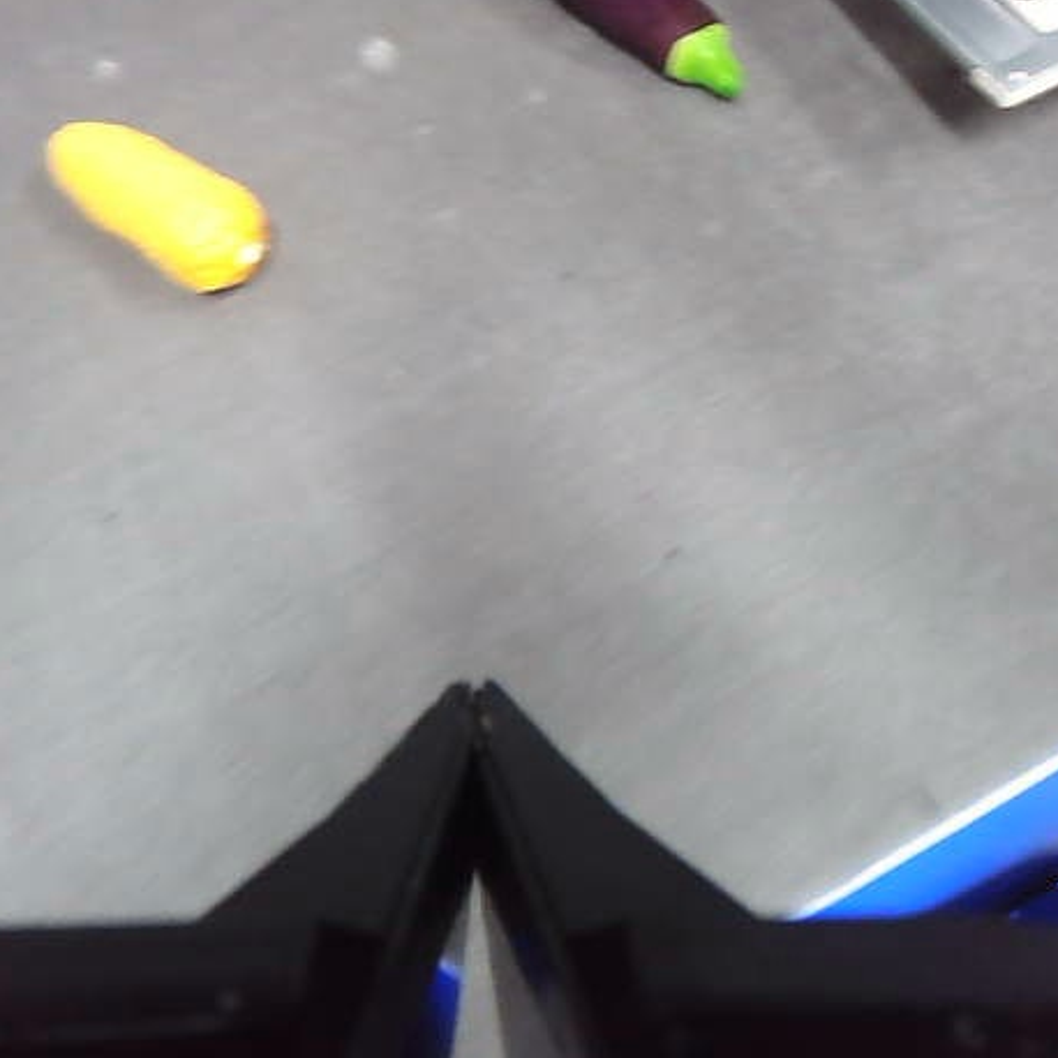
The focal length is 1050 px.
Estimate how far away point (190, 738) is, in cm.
39.3
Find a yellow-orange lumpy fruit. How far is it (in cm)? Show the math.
Location: (158, 206)
Endpoints: (131, 245), (183, 153)
Span in pixels = √((183 - 131)² + (245 - 153)²) = 106 px
Physical span ≈ 4.7 cm
Distance = focal length · physical span / span in pixels = 1050 · 4.7 / 106 = 46.6 cm
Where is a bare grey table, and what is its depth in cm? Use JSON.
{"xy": [410, 458], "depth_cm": 42.4}
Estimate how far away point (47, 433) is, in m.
0.461
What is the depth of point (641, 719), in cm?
36.6
